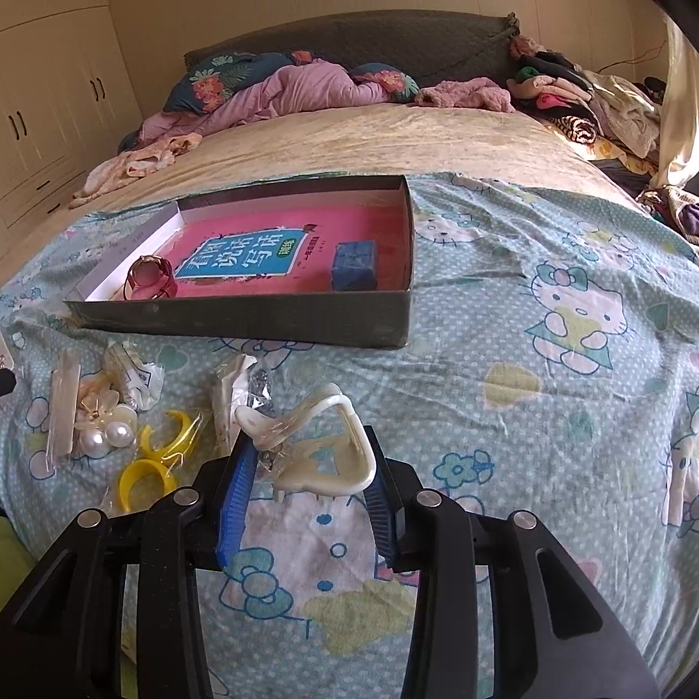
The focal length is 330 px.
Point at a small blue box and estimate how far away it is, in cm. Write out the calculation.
Location: (352, 272)
Opposite edges: (333, 266), (376, 265)
Size in the image = sqrt((376 - 333)^2 + (266 - 265)^2) = 43 px
True size: about 2.9 cm
Distance from the camera = focal length * true size / size in the image = 330 * 2.9 / 43 = 22.3 cm
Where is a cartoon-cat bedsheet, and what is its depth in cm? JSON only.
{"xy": [565, 379], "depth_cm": 15.0}
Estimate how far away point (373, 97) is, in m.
1.102
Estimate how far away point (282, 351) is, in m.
0.211
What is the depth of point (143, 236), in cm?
34.8
